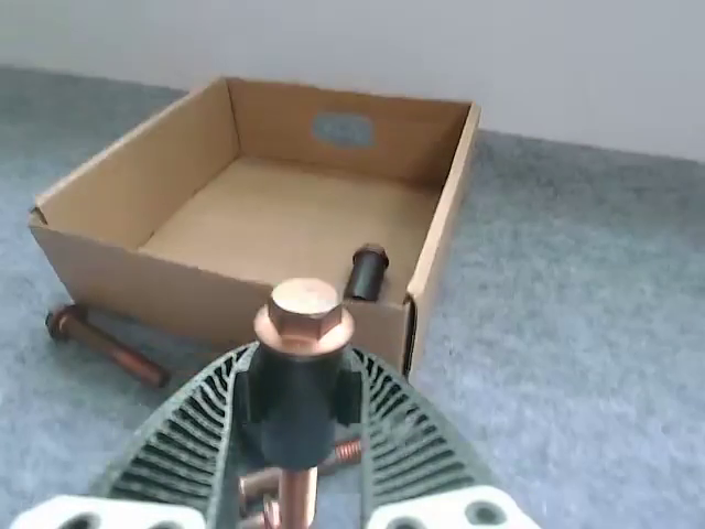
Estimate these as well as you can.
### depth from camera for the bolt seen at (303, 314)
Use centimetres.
10.1

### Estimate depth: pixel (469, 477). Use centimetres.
8.2

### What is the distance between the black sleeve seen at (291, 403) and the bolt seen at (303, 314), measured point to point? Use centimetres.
2.2

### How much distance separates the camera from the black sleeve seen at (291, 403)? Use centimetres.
10.9

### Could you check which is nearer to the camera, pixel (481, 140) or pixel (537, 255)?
pixel (537, 255)

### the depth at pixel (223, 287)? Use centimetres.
20.3

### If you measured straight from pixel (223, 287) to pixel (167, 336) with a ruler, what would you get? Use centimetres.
7.0

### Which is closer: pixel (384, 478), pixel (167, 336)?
pixel (384, 478)

